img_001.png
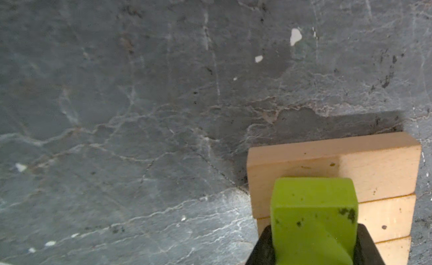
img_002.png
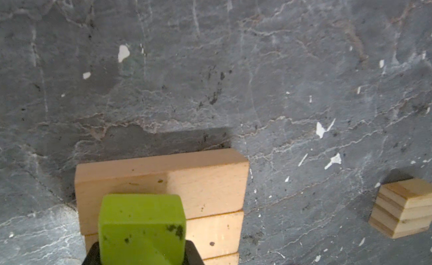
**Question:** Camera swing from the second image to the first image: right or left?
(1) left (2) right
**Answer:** 1

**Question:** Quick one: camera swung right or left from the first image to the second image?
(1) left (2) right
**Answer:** 2

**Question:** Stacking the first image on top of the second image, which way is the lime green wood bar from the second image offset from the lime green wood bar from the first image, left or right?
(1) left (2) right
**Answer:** 1

